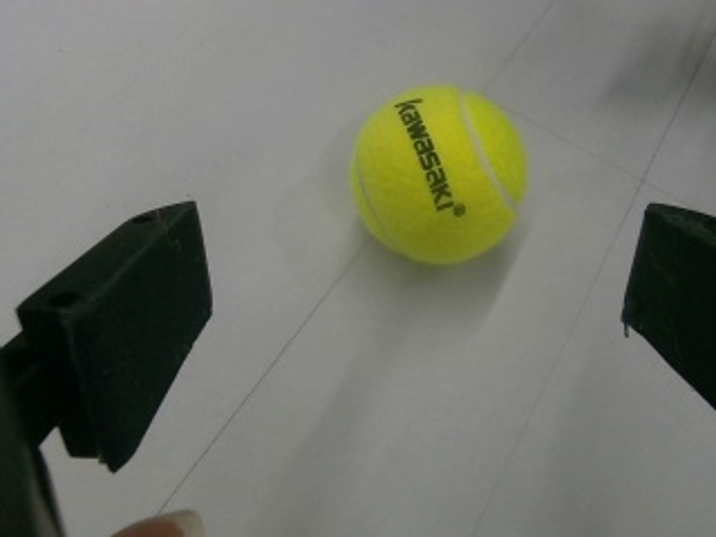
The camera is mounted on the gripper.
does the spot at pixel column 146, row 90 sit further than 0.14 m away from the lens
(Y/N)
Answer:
Y.
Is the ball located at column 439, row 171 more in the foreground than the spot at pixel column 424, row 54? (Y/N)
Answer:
Y.
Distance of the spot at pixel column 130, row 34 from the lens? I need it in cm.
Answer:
Somewhere near 26.1 cm.
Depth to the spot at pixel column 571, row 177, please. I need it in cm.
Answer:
Somewhere near 23.2 cm.
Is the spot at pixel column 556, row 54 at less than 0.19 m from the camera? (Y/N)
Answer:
N.
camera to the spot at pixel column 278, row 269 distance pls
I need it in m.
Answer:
Roughly 0.203 m.
